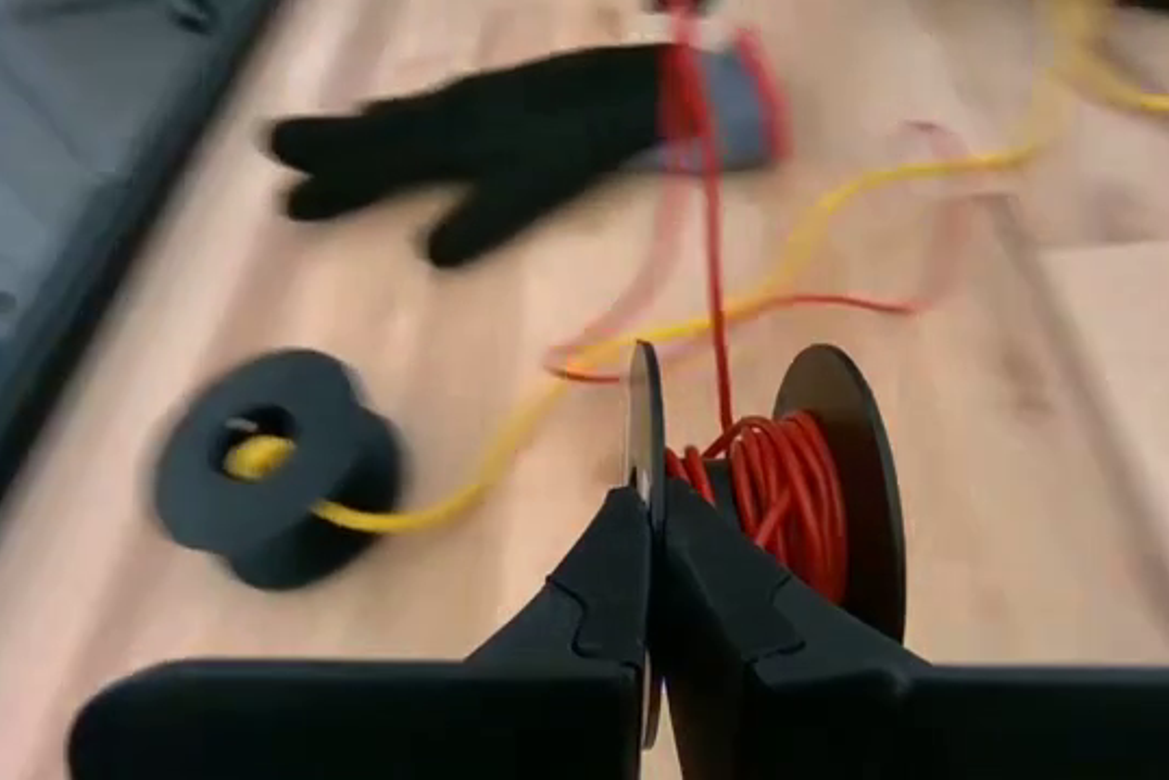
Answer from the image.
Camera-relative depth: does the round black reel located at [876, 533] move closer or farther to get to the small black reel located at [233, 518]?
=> Farther
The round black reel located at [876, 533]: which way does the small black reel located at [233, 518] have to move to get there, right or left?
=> Right
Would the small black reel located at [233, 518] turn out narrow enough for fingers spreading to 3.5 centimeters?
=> No
